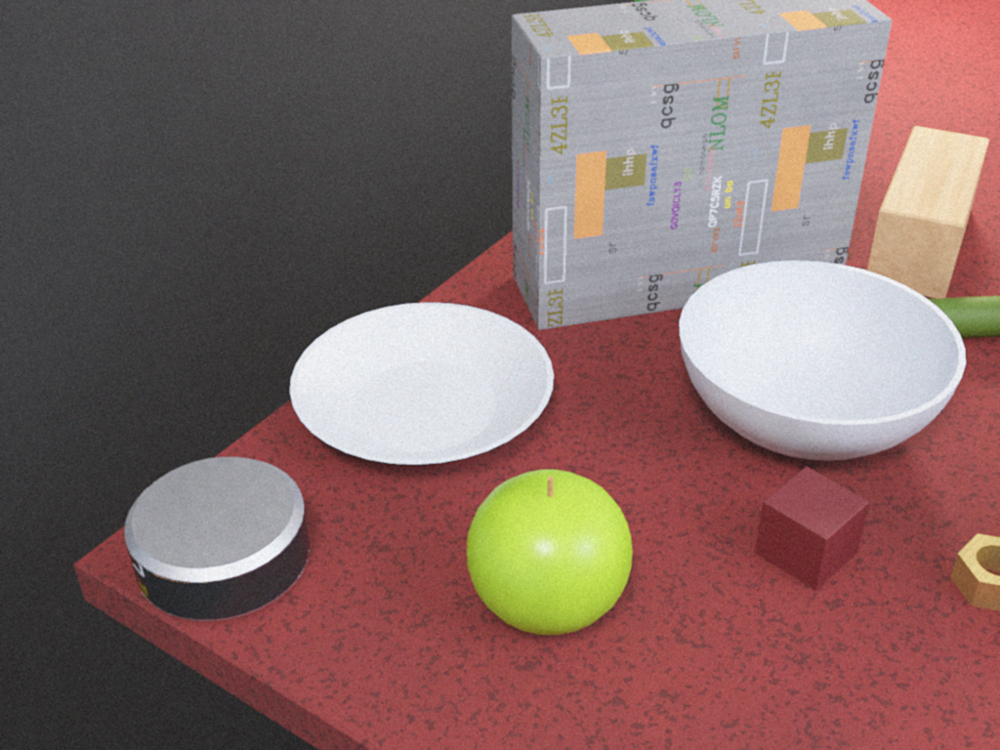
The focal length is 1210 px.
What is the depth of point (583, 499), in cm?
53.6
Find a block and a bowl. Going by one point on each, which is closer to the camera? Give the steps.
Block: pixel (811, 527), depth ≈ 56.6 cm
Bowl: pixel (819, 357), depth ≈ 71.6 cm
Depths: 56.6 < 71.6
Closer to the camera: block
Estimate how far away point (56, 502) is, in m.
0.975
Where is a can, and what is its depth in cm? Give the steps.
Location: (218, 538)
Edge pixels: (131, 560), (304, 517)
Size in the image = √((304 - 131)² + (560 - 517)²) = 178 px
Physical size ≈ 8.2 cm
Depth = focal length · physical size / size in the image = 1210 · 8.2 / 178 = 55.7 cm
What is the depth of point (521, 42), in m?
0.683
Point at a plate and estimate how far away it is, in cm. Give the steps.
Location: (421, 383)
Edge pixels: (291, 383), (552, 383)
Size in the image = 552 - 291 = 261 px
Physical size ≈ 14.6 cm
Depth = focal length · physical size / size in the image = 1210 · 14.6 / 261 = 67.7 cm
